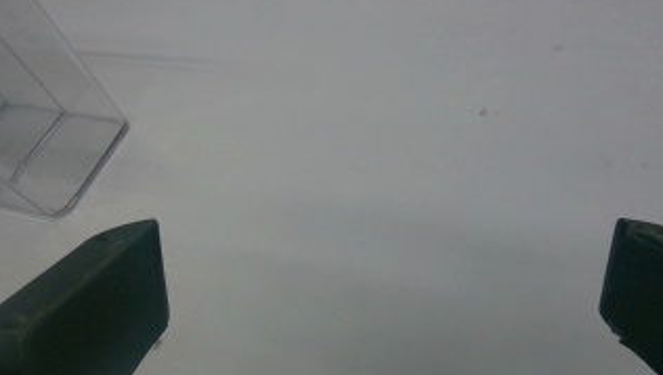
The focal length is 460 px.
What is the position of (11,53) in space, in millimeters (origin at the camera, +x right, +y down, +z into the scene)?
(-115, -48, 167)

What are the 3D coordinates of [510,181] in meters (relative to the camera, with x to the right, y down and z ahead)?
(0.068, -0.002, 0.171)

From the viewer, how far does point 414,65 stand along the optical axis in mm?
216

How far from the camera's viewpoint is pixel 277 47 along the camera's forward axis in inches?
9.56

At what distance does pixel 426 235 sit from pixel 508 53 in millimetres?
104

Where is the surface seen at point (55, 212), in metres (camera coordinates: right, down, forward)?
(-0.120, 0.011, 0.199)

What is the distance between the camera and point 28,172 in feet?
0.704

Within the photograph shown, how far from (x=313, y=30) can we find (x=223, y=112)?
6.8cm

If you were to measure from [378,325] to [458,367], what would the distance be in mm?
28

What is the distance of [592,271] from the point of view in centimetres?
14.6

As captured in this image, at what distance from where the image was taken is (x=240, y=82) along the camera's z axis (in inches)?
9.08

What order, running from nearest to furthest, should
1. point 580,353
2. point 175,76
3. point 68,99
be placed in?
point 580,353
point 68,99
point 175,76

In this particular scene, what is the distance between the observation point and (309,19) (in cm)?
25.2

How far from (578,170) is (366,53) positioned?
0.113 metres

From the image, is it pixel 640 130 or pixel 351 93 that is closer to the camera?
pixel 640 130

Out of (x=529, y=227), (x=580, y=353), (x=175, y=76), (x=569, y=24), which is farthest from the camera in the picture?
(x=175, y=76)

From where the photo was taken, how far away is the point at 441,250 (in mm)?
159

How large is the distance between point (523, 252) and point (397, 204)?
0.048 metres

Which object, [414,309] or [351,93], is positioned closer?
[414,309]

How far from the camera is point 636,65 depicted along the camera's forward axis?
193mm

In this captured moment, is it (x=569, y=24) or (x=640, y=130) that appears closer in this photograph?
(x=640, y=130)

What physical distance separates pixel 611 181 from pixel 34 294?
0.176 metres

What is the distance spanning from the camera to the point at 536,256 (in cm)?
15.2
